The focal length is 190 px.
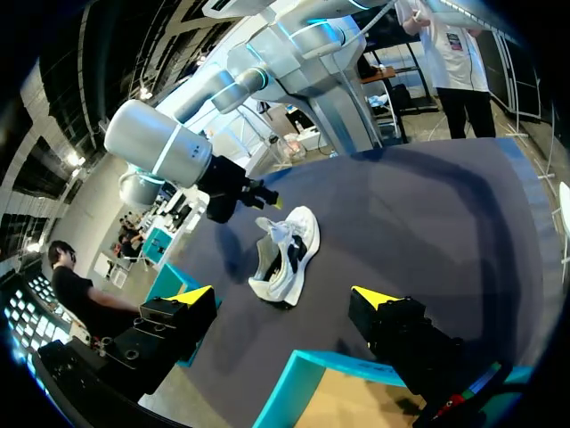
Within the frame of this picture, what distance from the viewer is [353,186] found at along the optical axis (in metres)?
0.55

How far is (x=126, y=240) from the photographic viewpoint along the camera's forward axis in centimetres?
369.7

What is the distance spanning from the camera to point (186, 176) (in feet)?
0.90

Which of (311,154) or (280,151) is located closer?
(311,154)

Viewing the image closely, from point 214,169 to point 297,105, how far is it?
0.78 m

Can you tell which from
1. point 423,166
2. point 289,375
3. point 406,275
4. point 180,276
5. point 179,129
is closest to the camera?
point 289,375

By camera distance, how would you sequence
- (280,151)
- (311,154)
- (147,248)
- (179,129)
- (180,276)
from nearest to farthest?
(179,129) → (180,276) → (147,248) → (311,154) → (280,151)

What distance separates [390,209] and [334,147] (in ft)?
2.42

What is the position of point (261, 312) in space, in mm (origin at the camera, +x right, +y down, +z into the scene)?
(-59, 252, 459)

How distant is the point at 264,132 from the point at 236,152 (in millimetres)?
833

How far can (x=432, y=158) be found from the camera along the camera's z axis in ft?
1.37

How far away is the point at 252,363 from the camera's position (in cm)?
36.4

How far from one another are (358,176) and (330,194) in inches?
4.41

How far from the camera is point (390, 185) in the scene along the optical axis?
1.536 ft

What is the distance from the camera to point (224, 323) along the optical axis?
0.50 m

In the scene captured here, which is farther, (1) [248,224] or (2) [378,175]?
(1) [248,224]

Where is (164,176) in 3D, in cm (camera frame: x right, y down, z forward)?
(-19.8, -6.9, 26.4)

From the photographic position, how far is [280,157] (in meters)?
2.95

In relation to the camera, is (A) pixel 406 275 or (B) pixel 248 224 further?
(B) pixel 248 224

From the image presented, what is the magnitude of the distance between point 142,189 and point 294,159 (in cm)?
245.4

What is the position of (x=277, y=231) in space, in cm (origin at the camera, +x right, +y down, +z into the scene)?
(-1.3, 2.9, 42.5)

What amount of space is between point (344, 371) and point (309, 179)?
648 millimetres

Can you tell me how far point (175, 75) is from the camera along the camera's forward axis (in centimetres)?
344.7
